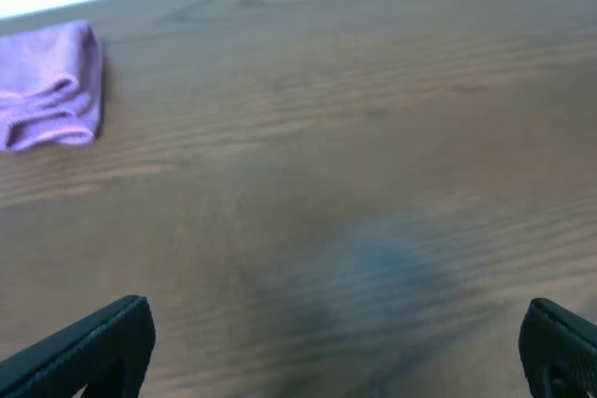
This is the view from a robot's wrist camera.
In which lateral direction, left or right, does the cloth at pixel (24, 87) sit relative to the gripper?
Answer:
left
In gripper-forward terms, how far away is the cloth from the tips? (Unit: mm) A rough figure will do. Leave out the unit.
Answer:
267
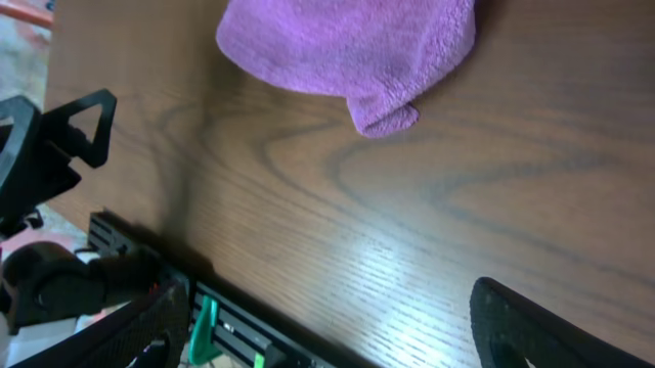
In which lateral direction, left or right, does the cloth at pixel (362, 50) sit relative to the gripper?
Answer:
right
In gripper-forward terms, how far away is the cloth from the tips? (Unit: mm) A rough figure will do. Leave out the unit.
Answer:
226
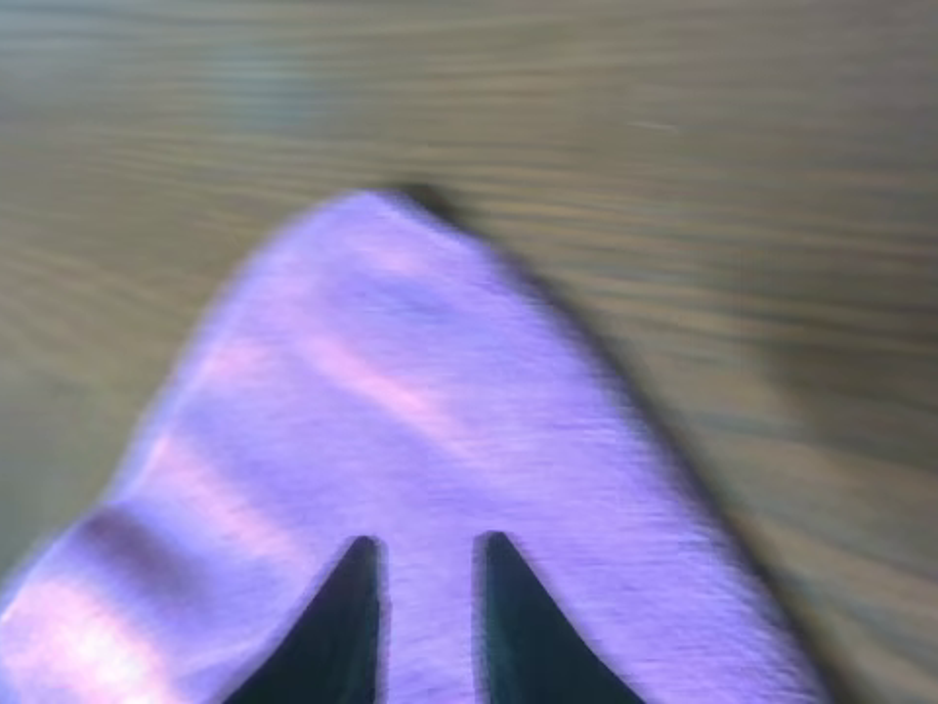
In which lateral direction, left or right, does the cloth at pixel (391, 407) sit relative to the gripper?
Answer:
left
In gripper-forward terms, how far away is the cloth from the tips? (Unit: mm) A rough figure will do. Leave out the unit.
Answer:
123
